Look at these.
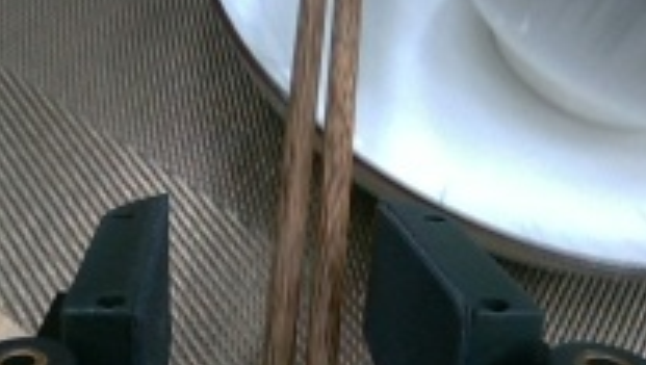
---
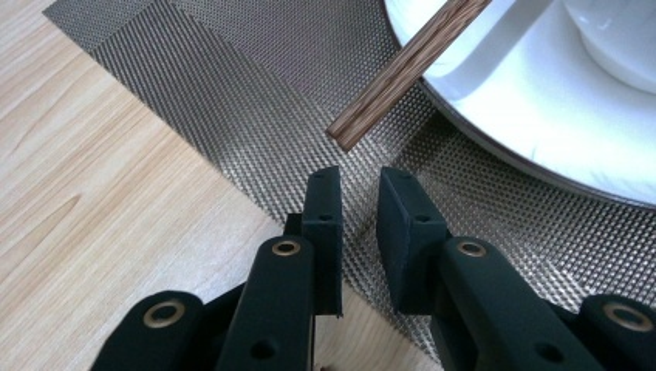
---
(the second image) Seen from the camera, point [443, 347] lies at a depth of 71 millimetres.
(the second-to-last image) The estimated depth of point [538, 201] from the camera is 167 millimetres.
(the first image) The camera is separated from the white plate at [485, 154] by 173 millimetres.
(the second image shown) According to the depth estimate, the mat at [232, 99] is 153 millimetres from the camera.
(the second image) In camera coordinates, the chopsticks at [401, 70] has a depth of 93 millimetres.
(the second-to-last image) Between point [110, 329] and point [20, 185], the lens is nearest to point [110, 329].
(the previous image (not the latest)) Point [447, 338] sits 80 millimetres from the camera.
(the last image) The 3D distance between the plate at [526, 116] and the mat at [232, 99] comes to 122 millimetres.
